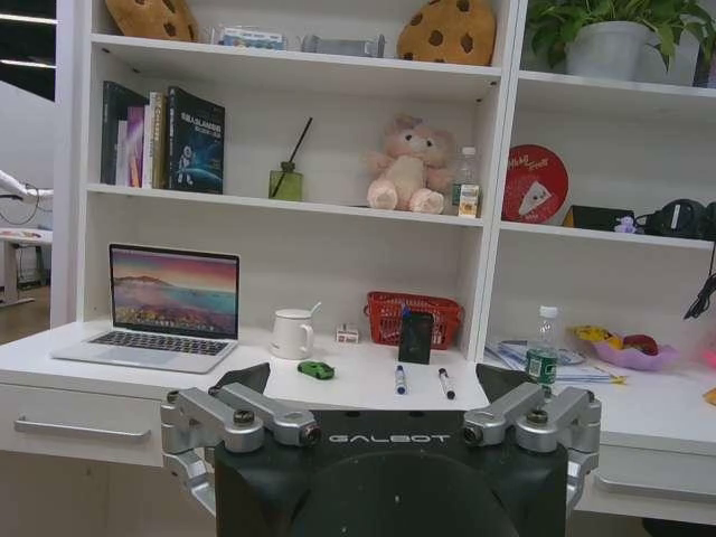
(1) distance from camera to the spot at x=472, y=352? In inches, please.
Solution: ~40.5 inches
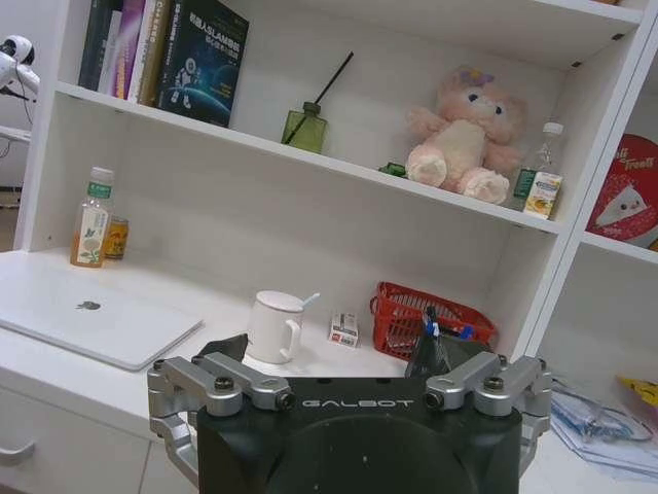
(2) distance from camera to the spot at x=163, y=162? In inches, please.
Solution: ~38.0 inches
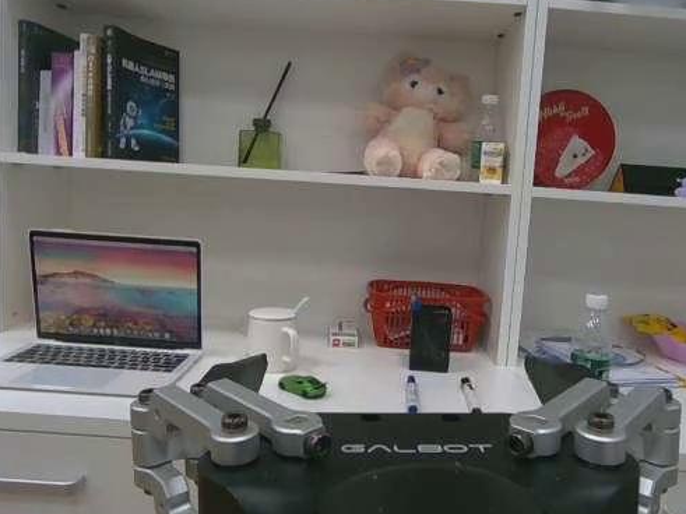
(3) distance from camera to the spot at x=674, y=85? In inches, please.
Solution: ~44.6 inches
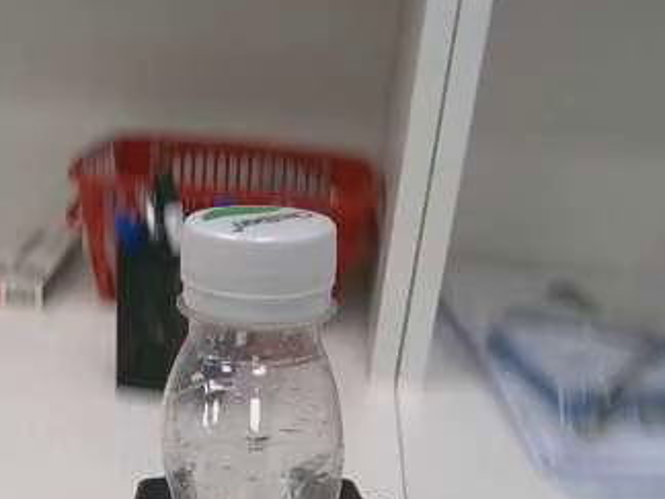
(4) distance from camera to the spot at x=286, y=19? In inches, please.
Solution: ~28.7 inches
